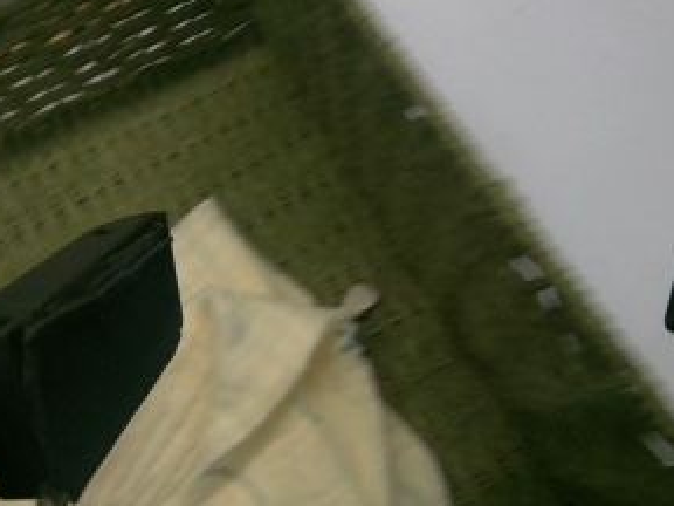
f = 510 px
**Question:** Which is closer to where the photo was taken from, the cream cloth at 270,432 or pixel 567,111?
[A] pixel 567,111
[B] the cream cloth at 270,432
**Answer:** B

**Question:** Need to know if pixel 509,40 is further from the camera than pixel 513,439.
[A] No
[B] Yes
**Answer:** B

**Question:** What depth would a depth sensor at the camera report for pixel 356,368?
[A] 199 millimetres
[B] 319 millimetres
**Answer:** A

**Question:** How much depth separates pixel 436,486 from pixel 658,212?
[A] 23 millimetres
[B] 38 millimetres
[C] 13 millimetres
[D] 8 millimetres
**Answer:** B

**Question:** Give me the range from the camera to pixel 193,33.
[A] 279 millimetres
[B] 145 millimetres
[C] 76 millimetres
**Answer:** A

